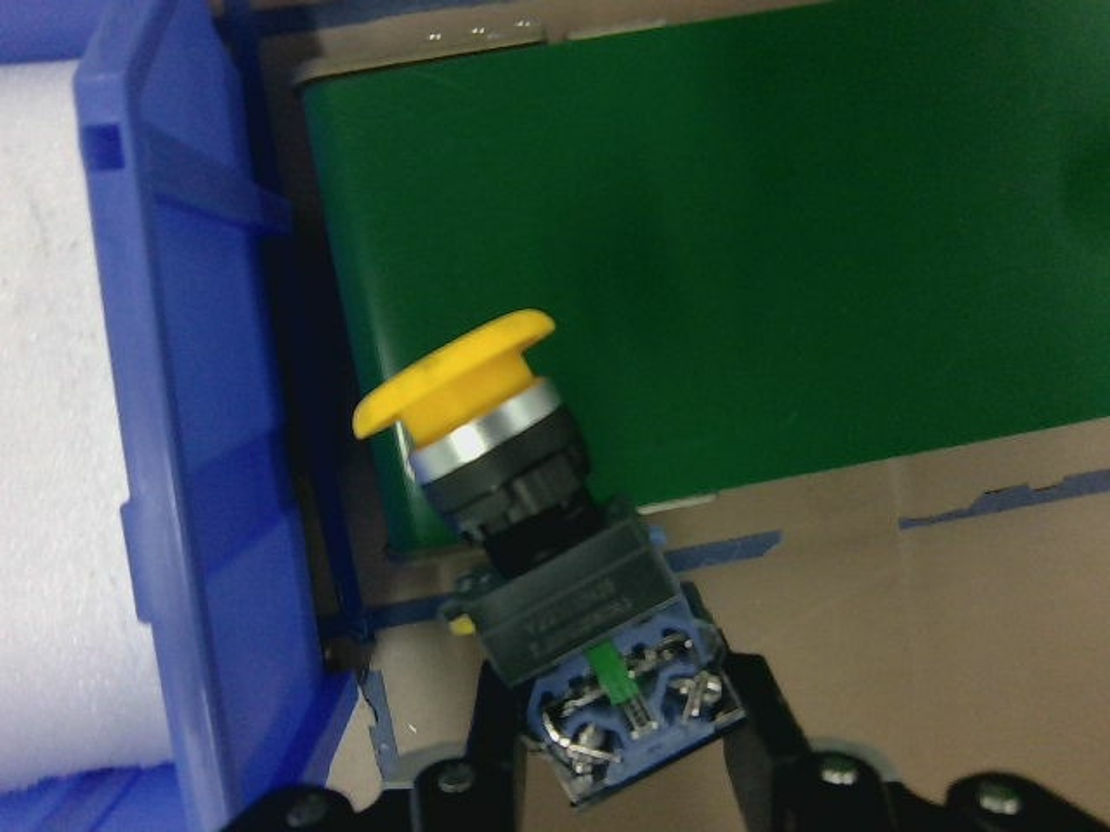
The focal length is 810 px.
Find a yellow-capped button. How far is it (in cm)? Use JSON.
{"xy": [479, 371], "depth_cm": 13.9}
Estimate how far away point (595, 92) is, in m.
0.255
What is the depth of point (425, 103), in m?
0.252
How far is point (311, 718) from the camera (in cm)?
29.2
